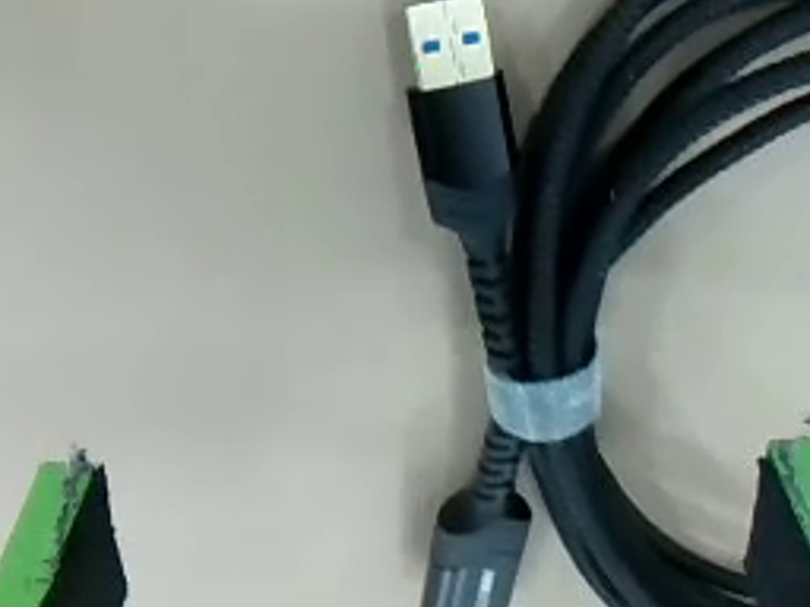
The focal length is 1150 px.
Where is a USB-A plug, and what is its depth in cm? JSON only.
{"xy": [447, 61], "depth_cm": 16.4}
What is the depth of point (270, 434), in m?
0.20
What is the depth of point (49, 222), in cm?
18.6
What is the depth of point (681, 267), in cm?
18.5
